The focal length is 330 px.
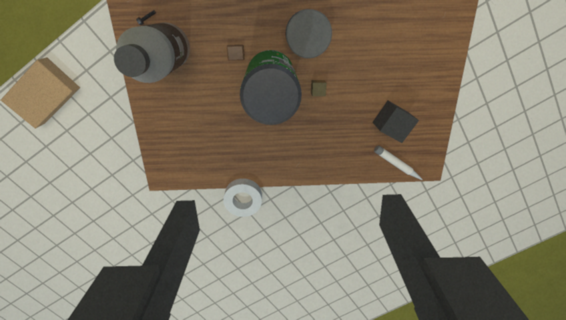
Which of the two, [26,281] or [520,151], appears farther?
[26,281]

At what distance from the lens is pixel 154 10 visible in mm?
415

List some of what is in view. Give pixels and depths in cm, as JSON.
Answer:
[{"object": "bottle", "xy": [151, 51], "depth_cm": 33.5}, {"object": "can", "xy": [270, 89], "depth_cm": 34.4}, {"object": "cube", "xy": [395, 121], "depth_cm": 45.3}, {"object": "block", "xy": [318, 88], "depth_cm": 45.0}, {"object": "bolt", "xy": [145, 17], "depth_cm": 41.5}, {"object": "cylinder", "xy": [308, 33], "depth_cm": 41.1}]

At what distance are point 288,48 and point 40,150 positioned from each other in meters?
0.400

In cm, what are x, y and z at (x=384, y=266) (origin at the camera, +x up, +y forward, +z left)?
(-20.0, 61.8, -19.1)

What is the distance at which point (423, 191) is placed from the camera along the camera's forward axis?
55.0 cm

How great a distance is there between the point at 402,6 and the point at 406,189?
28.1 centimetres

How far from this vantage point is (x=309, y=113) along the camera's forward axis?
19.06 inches

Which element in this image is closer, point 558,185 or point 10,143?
point 10,143

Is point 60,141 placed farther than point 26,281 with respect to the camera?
No

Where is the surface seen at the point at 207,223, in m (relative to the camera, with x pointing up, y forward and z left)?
(-0.109, 0.563, 0.128)

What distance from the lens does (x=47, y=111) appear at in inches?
17.61

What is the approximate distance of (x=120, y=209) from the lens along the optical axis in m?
0.545

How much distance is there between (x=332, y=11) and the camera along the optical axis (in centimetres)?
42.6

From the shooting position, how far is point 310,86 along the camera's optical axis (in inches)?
18.39

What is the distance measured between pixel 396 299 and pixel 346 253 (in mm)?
165

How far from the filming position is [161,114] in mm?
477

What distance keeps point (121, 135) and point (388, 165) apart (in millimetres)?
413
